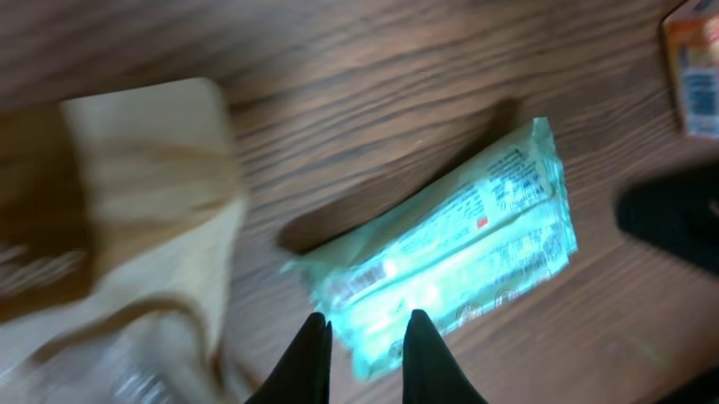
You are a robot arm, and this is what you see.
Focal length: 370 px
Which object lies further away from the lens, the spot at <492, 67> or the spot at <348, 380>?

the spot at <348, 380>

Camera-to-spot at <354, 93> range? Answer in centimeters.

14.5 cm

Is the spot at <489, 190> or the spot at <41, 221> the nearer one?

the spot at <41, 221>

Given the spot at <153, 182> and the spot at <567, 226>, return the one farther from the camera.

the spot at <567, 226>

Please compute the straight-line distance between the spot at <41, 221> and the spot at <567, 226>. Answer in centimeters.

20.1 cm

